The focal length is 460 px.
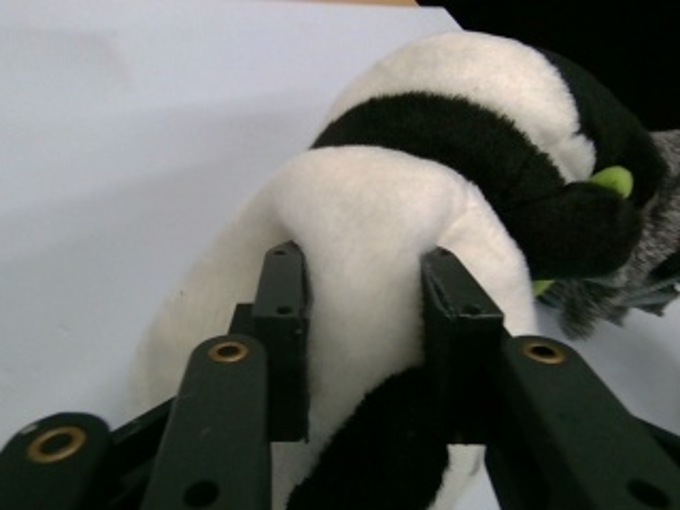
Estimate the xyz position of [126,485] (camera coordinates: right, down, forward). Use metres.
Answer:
(-0.028, 0.030, 0.059)

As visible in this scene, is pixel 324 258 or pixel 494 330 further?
pixel 324 258

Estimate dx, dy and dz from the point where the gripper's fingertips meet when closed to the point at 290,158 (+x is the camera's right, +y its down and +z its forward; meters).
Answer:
(-0.036, -0.069, 0.180)

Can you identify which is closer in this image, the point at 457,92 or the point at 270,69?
the point at 457,92

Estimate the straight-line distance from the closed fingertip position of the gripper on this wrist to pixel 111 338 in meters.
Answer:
0.12

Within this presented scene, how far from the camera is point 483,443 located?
0.270ft

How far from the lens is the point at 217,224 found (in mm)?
238

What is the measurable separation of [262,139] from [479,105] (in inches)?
6.68

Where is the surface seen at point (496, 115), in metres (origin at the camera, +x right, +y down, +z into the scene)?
(0.049, -0.044, 0.147)

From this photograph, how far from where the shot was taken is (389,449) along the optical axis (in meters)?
0.09

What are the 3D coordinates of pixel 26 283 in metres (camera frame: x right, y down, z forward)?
(-0.125, 0.011, 0.176)

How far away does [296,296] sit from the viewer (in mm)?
83

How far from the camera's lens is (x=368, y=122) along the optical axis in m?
0.15

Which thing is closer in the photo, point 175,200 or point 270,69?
point 175,200

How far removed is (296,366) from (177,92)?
0.24 meters

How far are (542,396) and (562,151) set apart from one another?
11.2 centimetres

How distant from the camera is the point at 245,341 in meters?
0.07

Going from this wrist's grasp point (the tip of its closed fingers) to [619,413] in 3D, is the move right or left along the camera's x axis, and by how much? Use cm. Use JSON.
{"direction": "right", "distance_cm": 3.1}

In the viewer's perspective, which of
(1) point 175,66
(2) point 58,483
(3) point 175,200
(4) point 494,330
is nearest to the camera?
(2) point 58,483

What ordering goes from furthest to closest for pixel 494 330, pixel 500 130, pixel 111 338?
pixel 111 338 > pixel 500 130 > pixel 494 330

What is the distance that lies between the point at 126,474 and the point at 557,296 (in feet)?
1.19

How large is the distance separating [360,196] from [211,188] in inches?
6.53

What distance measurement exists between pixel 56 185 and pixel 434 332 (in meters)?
0.19

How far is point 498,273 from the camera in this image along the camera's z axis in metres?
0.11

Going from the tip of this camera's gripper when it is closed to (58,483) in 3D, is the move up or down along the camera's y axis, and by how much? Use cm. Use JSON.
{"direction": "down", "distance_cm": 1.7}

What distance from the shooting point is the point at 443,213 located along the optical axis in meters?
0.10

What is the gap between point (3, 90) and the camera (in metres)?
0.21
